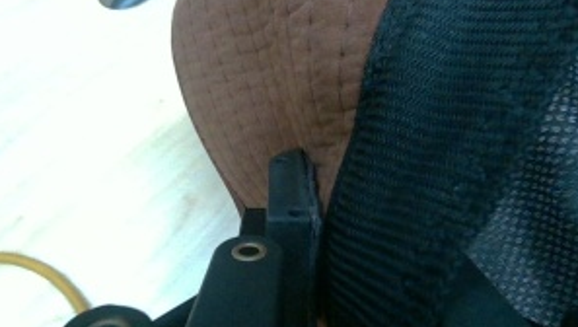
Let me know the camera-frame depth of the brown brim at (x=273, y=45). 0.102 meters
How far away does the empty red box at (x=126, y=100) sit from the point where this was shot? empty red box not visible
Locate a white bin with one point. no white bin in this image
